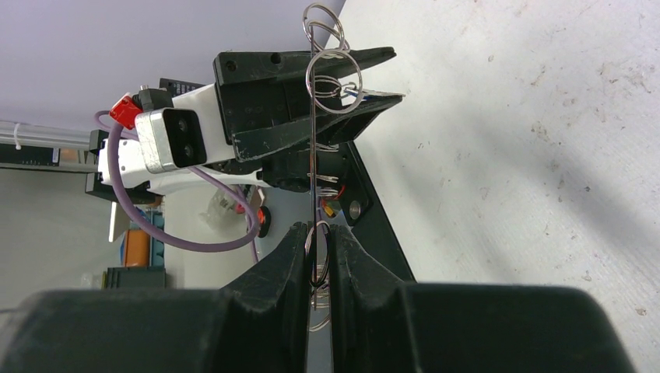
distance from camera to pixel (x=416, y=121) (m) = 0.450
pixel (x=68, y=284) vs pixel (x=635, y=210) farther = pixel (x=68, y=284)
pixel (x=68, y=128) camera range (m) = 0.712
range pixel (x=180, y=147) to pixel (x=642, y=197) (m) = 0.332
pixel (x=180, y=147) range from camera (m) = 0.234
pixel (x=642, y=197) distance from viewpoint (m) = 0.242
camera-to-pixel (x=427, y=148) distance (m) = 0.430
